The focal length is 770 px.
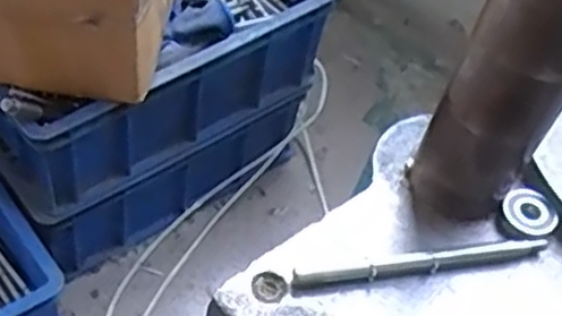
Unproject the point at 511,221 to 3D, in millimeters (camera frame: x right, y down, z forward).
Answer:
(147, 42, 519)

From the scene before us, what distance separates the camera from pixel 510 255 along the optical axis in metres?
0.507

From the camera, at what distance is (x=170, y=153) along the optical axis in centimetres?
89.1

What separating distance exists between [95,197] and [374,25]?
64.8cm

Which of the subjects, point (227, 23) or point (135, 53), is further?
point (227, 23)

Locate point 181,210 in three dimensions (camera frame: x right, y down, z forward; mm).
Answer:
(-130, 68, 1000)

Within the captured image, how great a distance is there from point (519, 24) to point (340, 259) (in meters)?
0.174

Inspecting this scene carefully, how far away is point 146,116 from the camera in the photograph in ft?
2.662

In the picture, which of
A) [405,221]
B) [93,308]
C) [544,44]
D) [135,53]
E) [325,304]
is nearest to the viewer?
[544,44]

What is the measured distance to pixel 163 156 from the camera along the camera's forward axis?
0.887 meters

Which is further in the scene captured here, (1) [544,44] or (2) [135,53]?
(2) [135,53]

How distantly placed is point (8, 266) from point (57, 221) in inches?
4.87

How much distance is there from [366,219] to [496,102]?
11.6cm

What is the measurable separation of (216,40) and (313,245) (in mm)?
404

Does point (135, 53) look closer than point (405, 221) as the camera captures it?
No

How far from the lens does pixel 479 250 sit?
1.631ft

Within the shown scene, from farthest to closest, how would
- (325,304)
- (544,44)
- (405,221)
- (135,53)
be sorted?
(135,53)
(405,221)
(325,304)
(544,44)

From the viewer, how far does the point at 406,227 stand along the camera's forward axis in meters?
0.520

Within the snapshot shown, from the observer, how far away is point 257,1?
94.2 centimetres

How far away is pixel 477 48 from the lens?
44.3 cm

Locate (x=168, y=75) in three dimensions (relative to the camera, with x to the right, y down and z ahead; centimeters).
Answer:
(-11.6, -8.5, 79.4)

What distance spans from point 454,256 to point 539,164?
0.093 m

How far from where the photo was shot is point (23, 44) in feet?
2.339
